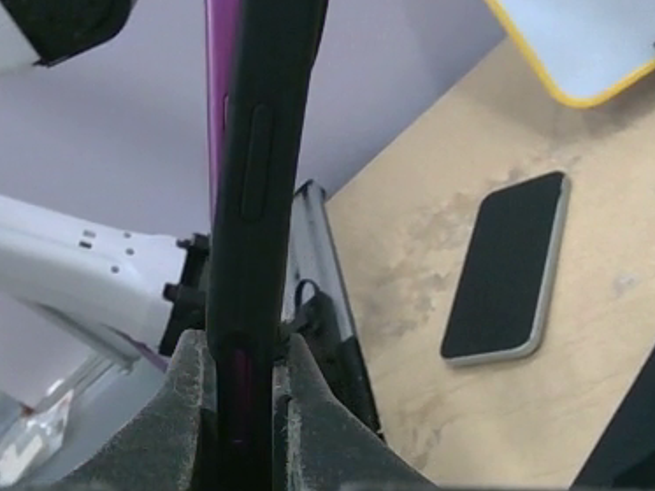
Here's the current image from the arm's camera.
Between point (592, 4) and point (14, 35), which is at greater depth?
Point (592, 4)
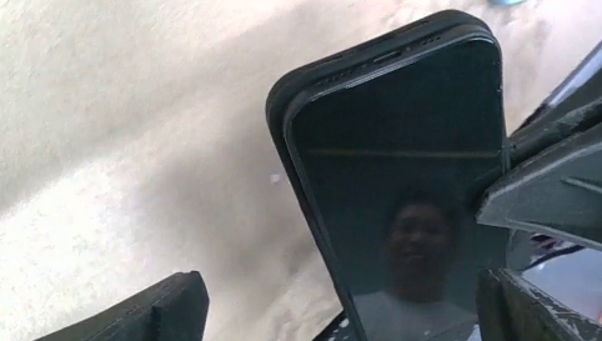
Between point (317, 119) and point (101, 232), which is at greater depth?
Point (101, 232)
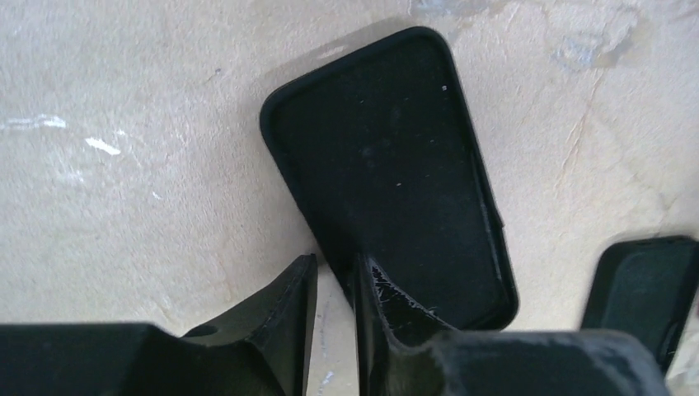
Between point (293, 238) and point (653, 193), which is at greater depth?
Point (653, 193)
